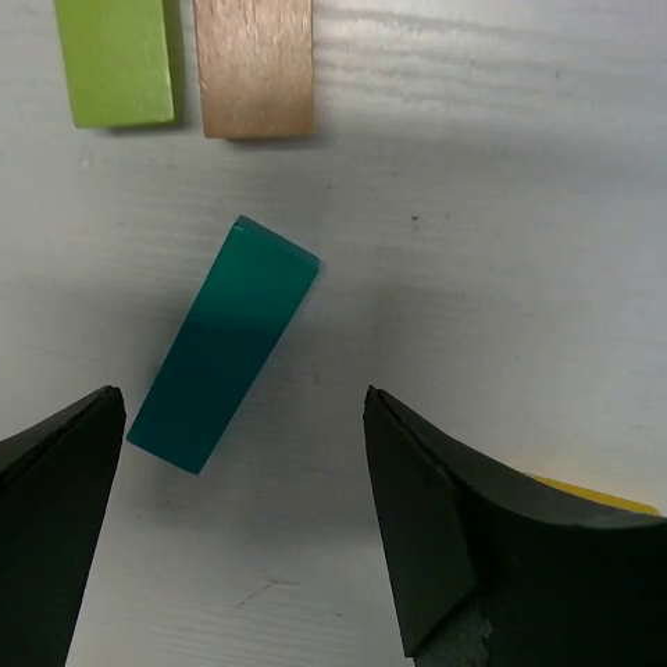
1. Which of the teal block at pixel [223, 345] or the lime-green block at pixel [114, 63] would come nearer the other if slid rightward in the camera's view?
the lime-green block
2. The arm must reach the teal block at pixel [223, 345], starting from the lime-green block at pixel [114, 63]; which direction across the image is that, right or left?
right
